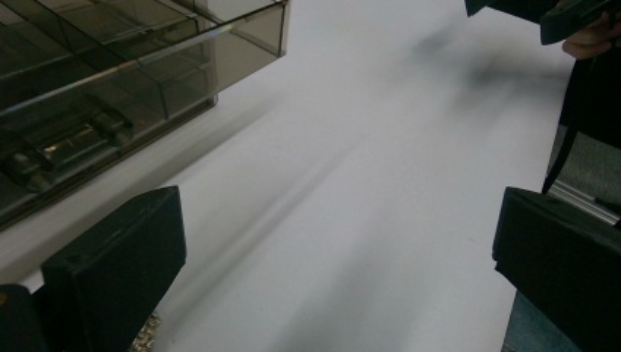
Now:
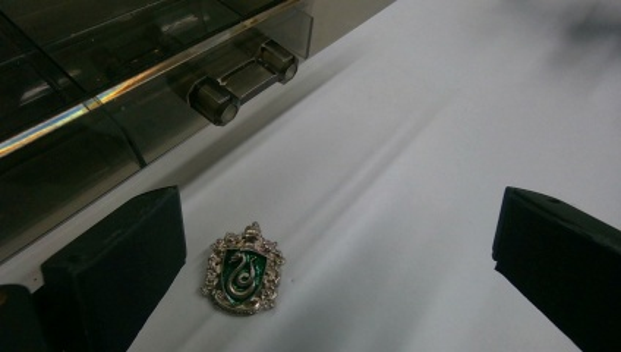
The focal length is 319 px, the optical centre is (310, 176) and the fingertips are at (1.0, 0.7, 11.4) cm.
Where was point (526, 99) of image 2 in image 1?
[431, 140]
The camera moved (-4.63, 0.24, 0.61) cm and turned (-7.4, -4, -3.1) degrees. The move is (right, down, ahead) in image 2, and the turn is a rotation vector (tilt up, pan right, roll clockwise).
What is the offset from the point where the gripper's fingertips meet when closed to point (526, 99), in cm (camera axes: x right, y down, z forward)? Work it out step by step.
Match in image 1: (431, 140)
Lens distortion: small
Without the rotation = (431, 140) rotated by (7.4, 4, 3.1) degrees = (463, 103)
Shift in x = 463 − 526 = -63 px
Pixels from centre = 463 − 310 = 153 px
Depth = (focal length × move right − pixels from centre × move ahead) ÷ shift = (319 × (-4.63) − 153 × 0.61) ÷ (-63) = (-1476.97 − 93.33) ÷ (-63) = -1570.3 ÷ (-63) = 24.9 cm
Right of the camera ≈ 17.0 cm
Down from the camera ≈ -6.1 cm
From the fingertips = (right, down, depth) − fingertips = (17.0, -6.1, 24.9) − (1.0, 0.7, 11.4) = (16.0, -6.8, 13.5) cm
Is that point where the fingertips would close? no
